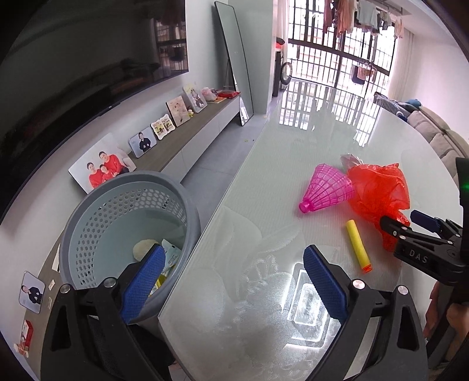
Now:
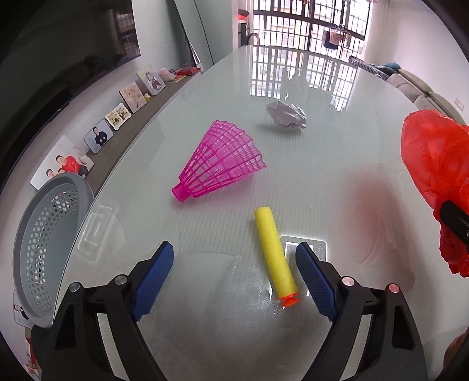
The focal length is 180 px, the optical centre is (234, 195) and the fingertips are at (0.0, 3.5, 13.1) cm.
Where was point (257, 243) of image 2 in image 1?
[347, 240]
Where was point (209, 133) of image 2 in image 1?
[322, 172]
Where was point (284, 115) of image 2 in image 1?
[352, 163]
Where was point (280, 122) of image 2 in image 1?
[349, 167]
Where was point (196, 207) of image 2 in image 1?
[310, 216]
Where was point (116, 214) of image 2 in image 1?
[246, 216]
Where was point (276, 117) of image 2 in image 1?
[346, 164]
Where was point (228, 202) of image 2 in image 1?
[328, 214]
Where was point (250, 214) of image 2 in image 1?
[342, 223]
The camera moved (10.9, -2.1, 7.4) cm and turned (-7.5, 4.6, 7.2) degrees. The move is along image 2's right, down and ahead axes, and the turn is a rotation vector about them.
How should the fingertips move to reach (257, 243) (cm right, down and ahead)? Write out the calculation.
Same point in image 1: (347, 240)
Lens distortion: too large to triangulate
Estimated depth: about 12.4 cm
Right of the camera = (x - centre x) * depth / focal length = (257 - 234) * 12.4 / 180 = 1.6 cm
Down from the camera = (y - centre y) * depth / focal length = (243 - 195) * 12.4 / 180 = 3.3 cm
Offset = (right, down, depth) - fingertips = (1.6, 3.3, 12.4) - (0.0, 3.5, 13.1) = (1.6, -0.2, -0.7) cm
If I closed now, would that point be between the fingertips? yes
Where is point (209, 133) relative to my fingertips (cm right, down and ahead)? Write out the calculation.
Same point in image 1: (322, 172)
Lens distortion: too large to triangulate
Estimated depth: about 14.2 cm
Right of the camera: about -2.1 cm
Down from the camera: about -5.1 cm
Offset = (right, down, depth) - fingertips = (-2.1, -5.1, 14.2) - (0.0, 3.5, 13.1) = (-2.1, -8.6, 1.1) cm
If I closed now, would that point be between the fingertips? no
